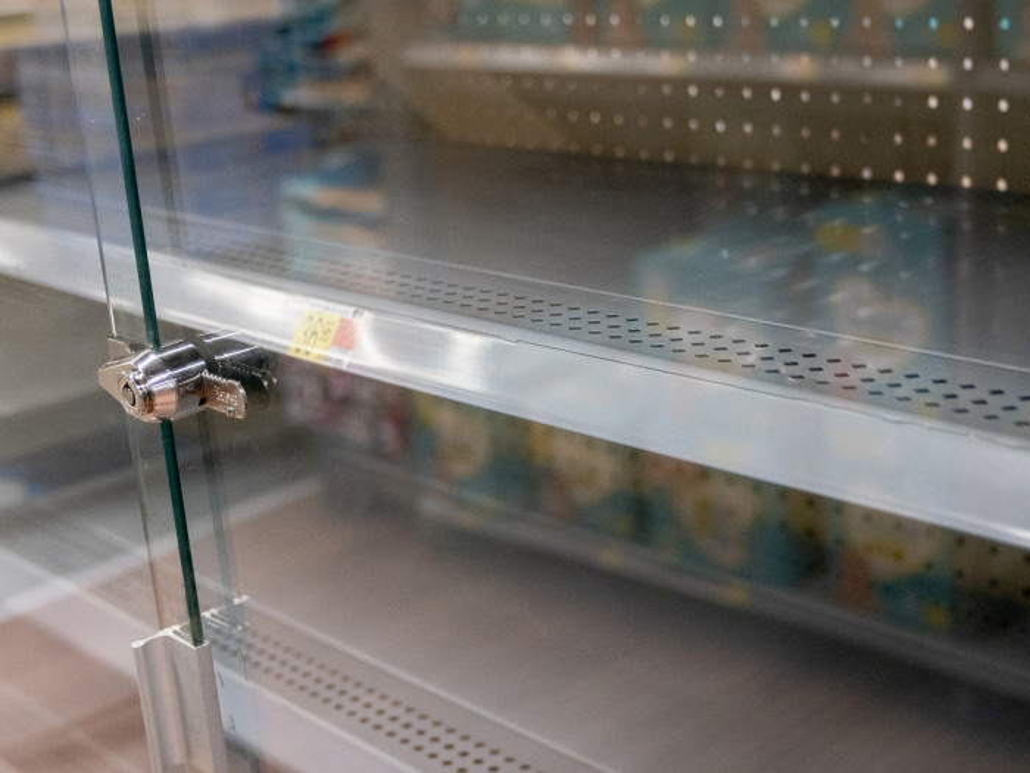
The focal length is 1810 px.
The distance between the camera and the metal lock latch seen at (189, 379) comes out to 61.3 cm.
